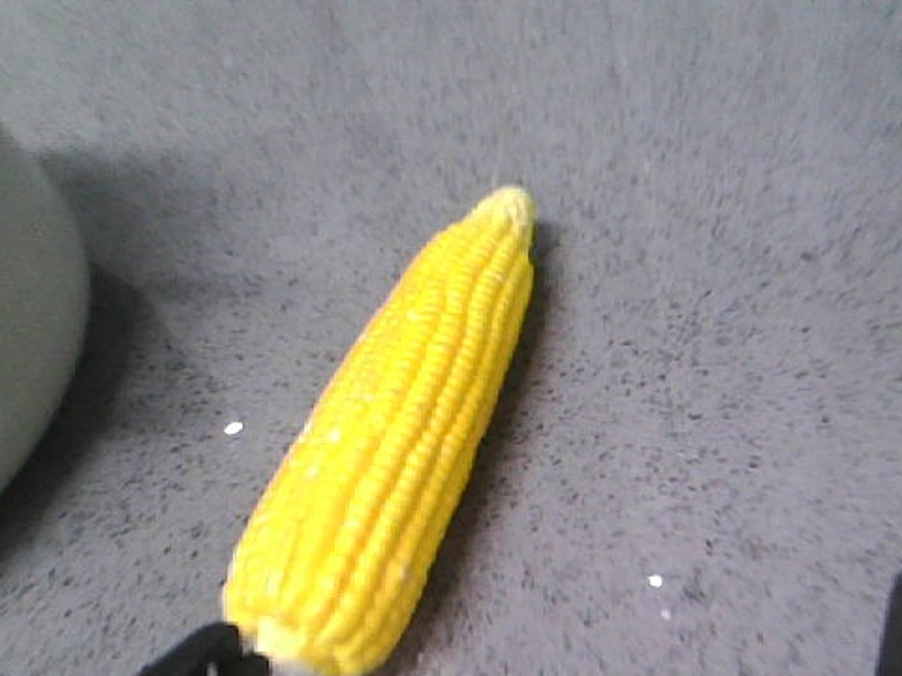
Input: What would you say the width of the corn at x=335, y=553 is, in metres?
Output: Approximately 0.05m.
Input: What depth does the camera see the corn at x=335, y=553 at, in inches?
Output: It's 10in away.
